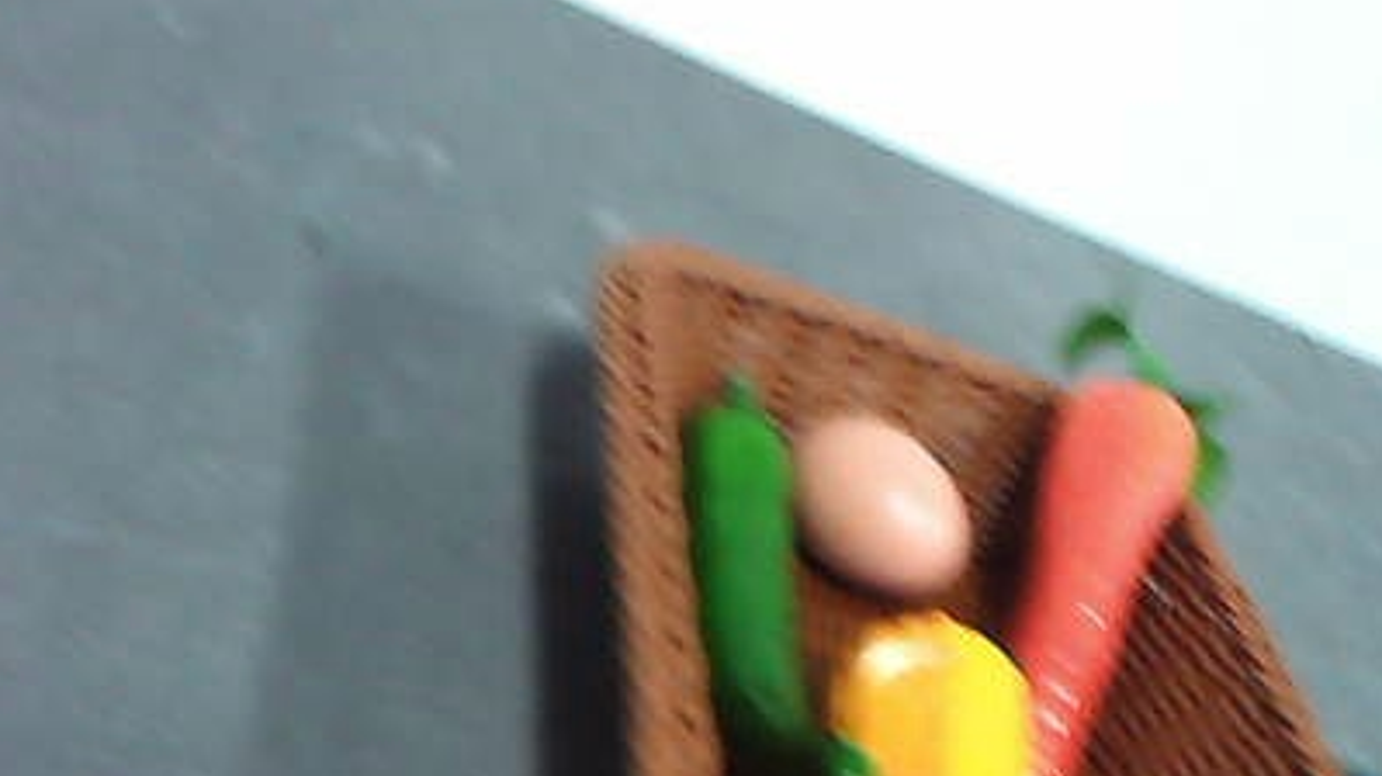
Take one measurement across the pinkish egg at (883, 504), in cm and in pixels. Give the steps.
Physical span: about 5.1 cm
Endpoints: (879, 418), (889, 601)
Apparent span = sqrt((889 - 879)^2 + (601 - 418)^2) = 183 px
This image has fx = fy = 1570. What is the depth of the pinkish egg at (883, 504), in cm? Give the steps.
Depth = focal length * physical span / apparent span = 1570 * 5.1 / 183 = 43.8 cm
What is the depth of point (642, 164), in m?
0.619
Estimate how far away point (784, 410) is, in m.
0.462
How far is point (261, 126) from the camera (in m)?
0.499
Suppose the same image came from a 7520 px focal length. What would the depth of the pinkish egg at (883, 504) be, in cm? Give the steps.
Depth = focal length * physical span / apparent span = 7520 * 5.1 / 183 = 209.6 cm
